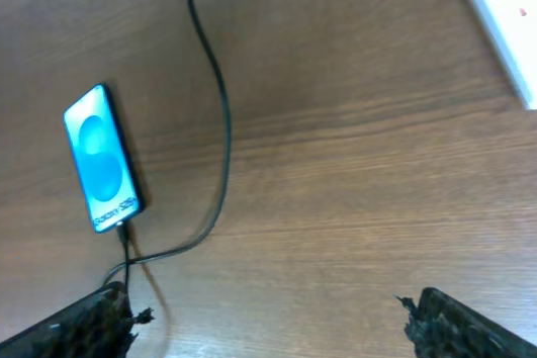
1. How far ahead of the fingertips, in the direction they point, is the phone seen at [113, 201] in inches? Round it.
9 in
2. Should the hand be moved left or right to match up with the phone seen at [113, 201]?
Left
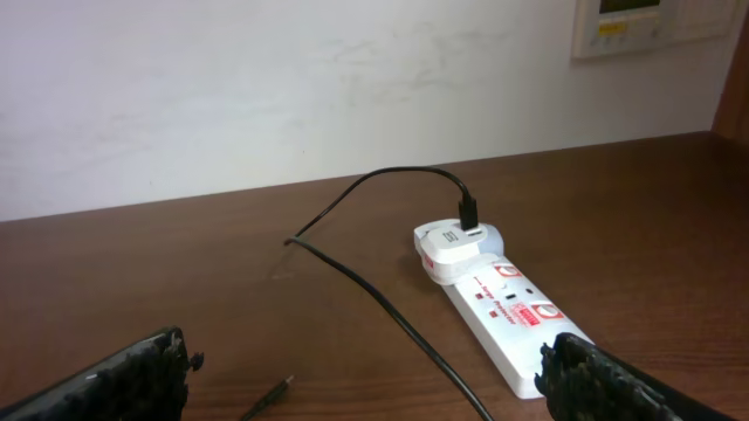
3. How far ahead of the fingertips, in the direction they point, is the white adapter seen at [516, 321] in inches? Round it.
6 in
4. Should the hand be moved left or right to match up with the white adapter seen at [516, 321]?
Right
